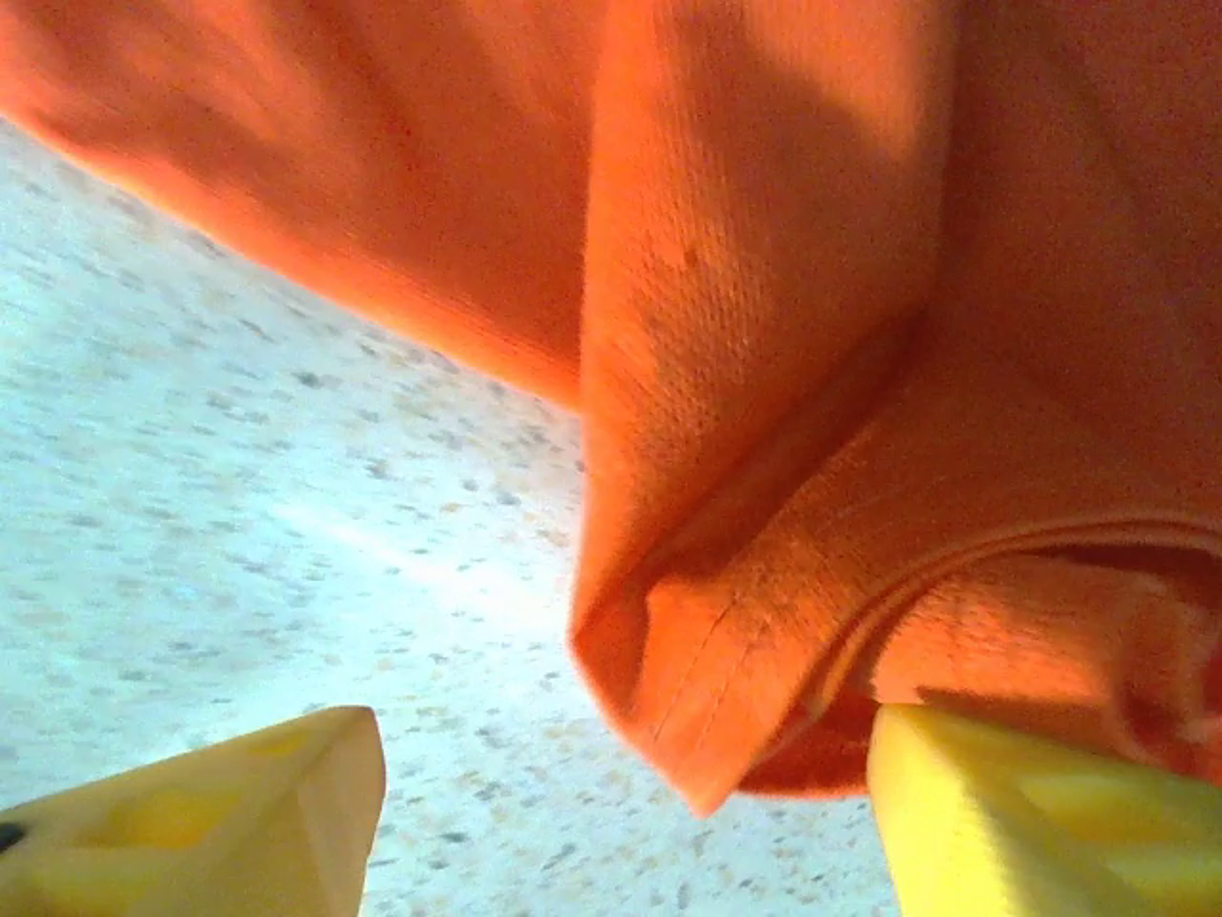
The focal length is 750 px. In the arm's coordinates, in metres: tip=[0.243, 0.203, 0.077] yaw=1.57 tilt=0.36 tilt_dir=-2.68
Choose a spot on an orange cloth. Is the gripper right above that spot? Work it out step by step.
Orange cloth: pixel (825, 402)
Where the gripper would land: (652, 657)
Offset right in the image ≈ 0.026 m
Offset up in the image ≈ 0.041 m
Image right, in the arm's axes = (cos(yaw), sin(yaw)) = (cos(1.57), sin(1.57)) = (0.001, 1.000)
Image up, in the arm's axes = (-sin(yaw), cos(yaw)) = (-1.000, 0.001)
Move = offset right × image right + offset up × image up = 0.026 × (0.001, 1.000) + 0.041 × (-1.000, 0.001) = (-0.041, 0.026) m
Target = tip + move = (0.243, 0.203) + (-0.041, 0.026) = (0.202, 0.229) m
Length of the move = √((-0.041)² + 0.026²) = 0.049 m
Lined up (within 0.02 m)? 0.049 ≥ 0.02, so no
